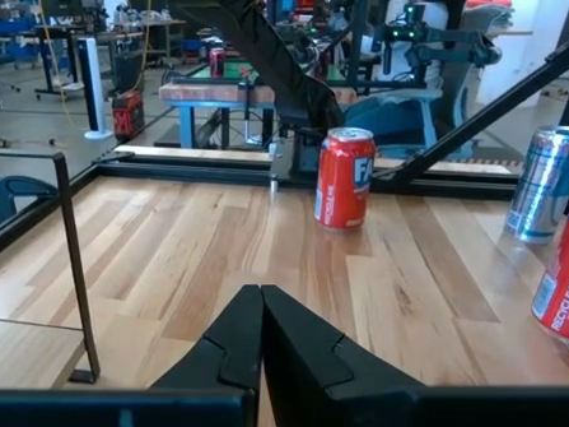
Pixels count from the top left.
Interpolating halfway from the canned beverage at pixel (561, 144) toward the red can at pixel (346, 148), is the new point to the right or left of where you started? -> left
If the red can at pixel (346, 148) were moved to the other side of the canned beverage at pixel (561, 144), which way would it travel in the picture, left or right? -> right
